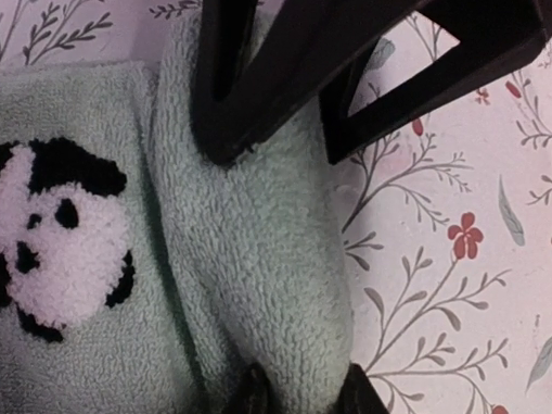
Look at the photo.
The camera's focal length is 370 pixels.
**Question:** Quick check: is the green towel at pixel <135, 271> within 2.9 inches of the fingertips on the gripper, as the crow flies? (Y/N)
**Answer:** Y

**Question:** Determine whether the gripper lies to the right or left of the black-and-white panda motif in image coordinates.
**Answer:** right

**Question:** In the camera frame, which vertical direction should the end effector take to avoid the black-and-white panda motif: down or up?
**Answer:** down

